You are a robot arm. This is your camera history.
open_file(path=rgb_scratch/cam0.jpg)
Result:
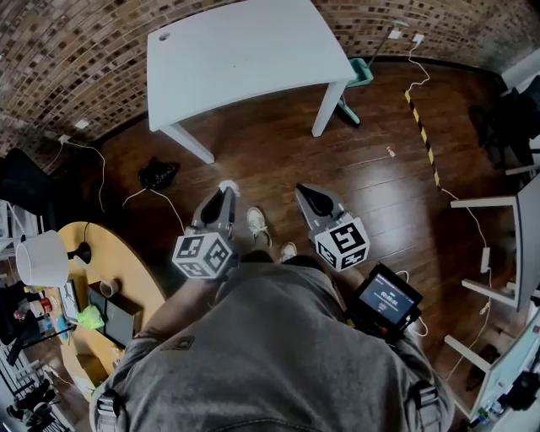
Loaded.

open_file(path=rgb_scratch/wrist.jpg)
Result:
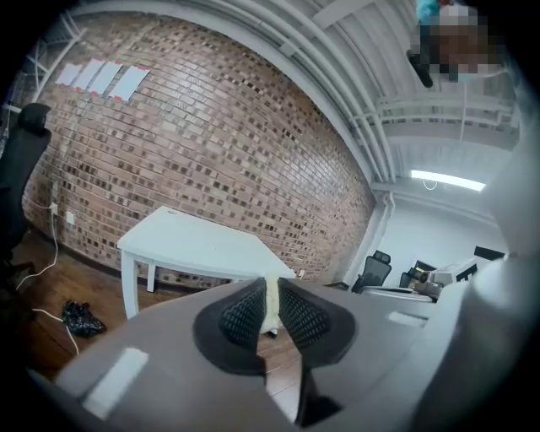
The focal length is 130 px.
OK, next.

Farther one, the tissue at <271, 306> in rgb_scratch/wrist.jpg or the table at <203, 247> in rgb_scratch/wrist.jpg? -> the table
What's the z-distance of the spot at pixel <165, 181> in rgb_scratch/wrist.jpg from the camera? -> roughly 28.6 inches
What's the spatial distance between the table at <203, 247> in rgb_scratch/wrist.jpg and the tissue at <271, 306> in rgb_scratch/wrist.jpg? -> roughly 21.1 inches
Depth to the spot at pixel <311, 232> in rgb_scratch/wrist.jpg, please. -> roughly 63.1 inches
